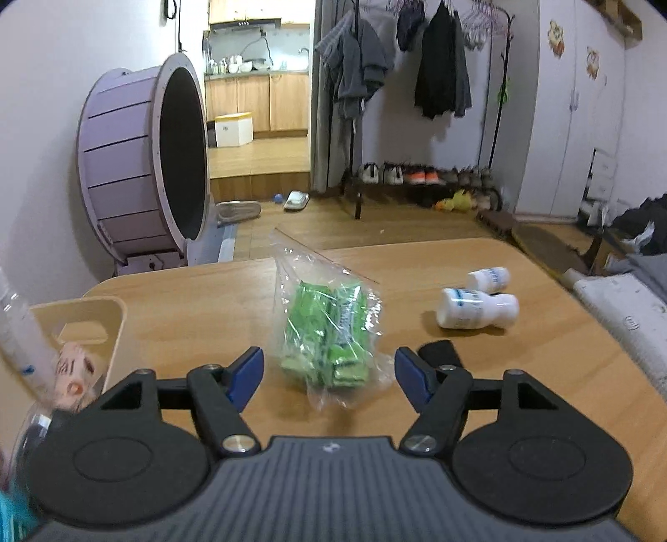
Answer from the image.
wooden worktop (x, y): (417, 267)
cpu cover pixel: not in the image
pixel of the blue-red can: blue-red can not visible
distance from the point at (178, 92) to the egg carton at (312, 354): not visible
